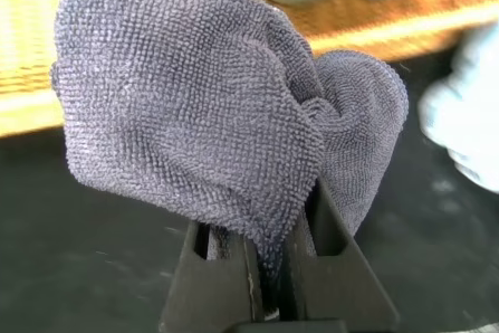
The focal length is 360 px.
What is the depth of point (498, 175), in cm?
24.4
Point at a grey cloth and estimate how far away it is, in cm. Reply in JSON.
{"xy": [211, 120], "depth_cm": 8.0}
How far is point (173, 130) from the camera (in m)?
0.080
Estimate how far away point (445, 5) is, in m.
0.279
